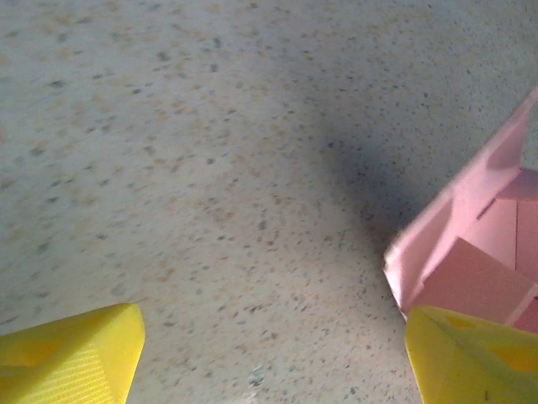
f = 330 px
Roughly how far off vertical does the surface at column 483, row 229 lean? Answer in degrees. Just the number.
68

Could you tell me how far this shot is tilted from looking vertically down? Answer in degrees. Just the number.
35

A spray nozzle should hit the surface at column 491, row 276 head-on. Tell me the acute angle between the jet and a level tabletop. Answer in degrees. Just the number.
20

